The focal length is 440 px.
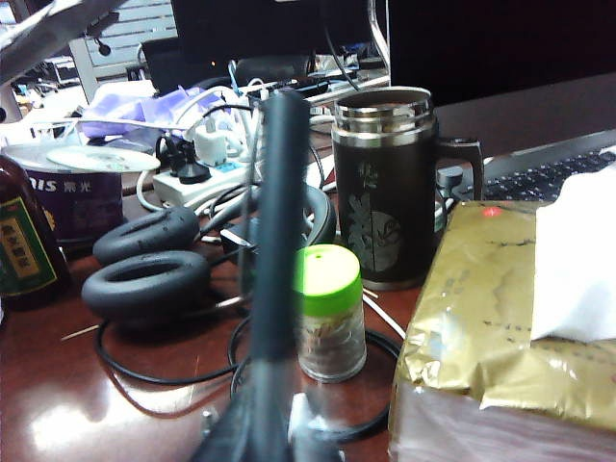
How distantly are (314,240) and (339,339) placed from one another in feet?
0.390

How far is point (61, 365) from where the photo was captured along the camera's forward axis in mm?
343

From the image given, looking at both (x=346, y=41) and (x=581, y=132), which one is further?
(x=346, y=41)

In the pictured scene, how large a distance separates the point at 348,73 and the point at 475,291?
816 millimetres

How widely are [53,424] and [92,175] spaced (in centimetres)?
27.0

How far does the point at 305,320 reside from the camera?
0.856 feet

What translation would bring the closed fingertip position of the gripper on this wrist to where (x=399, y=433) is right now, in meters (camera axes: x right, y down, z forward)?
(0.046, 0.051, 0.095)

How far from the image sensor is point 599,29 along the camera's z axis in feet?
1.314

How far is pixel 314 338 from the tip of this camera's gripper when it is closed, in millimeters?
175

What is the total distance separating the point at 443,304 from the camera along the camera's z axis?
206 millimetres

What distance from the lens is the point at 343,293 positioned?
0.252 m

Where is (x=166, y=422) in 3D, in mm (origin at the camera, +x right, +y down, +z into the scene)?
(-95, 124, 283)

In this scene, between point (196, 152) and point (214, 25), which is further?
point (214, 25)

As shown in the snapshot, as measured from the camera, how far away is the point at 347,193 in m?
0.346

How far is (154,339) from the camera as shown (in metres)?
0.355

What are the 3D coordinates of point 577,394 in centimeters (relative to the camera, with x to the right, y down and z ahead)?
(9.4, 5.9, 15.7)

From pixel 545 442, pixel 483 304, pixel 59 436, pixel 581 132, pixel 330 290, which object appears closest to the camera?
pixel 545 442

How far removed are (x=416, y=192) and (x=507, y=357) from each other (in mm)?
176

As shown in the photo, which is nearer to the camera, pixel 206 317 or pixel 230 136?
pixel 206 317

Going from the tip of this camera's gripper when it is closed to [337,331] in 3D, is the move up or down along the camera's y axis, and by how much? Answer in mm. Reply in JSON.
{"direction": "down", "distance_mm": 24}

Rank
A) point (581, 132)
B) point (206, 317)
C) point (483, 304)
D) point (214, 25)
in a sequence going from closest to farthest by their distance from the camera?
point (483, 304), point (206, 317), point (581, 132), point (214, 25)

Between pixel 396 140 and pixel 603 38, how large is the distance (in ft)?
0.843

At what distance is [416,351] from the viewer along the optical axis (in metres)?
0.186

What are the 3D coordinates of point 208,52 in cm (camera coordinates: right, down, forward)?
(-21.7, -36.6, 90.9)

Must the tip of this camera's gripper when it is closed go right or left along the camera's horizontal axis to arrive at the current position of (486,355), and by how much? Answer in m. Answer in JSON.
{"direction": "right", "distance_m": 0.078}

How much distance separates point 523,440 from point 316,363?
14.1 centimetres

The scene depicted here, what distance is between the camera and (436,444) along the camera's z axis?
7.27 inches
